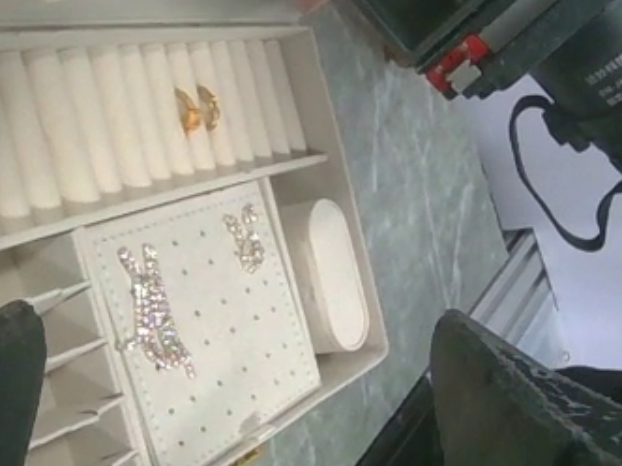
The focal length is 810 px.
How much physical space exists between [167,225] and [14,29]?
0.09m

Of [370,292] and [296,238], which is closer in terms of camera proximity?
[296,238]

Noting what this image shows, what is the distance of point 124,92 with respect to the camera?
30.4 cm

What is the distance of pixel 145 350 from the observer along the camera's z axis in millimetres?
282

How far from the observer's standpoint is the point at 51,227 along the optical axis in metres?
0.26

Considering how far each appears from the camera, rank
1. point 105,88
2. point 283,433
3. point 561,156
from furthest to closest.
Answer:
1. point 561,156
2. point 283,433
3. point 105,88

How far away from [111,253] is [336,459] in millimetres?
271

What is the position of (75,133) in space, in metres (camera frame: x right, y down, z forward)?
(-0.084, -0.035, 0.282)

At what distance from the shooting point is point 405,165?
0.62 meters

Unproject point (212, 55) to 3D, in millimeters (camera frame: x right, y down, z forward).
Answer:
(-43, -77, 349)

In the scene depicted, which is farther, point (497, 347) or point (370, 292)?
point (370, 292)

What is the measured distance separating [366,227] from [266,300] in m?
0.23

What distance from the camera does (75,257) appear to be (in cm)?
26.5

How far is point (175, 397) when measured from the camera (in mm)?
289

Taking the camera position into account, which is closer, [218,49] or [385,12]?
[385,12]

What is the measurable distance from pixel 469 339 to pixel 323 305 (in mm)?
242

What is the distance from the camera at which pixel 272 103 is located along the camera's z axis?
1.231 ft

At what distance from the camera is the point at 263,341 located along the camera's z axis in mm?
336

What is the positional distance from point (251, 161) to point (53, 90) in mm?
104

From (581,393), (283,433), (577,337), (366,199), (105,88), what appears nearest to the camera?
(581,393)

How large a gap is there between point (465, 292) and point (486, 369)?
22.67 inches

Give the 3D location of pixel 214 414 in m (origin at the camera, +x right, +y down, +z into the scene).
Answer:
(-0.037, 0.069, 0.305)

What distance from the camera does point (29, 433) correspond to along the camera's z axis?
13.7 centimetres
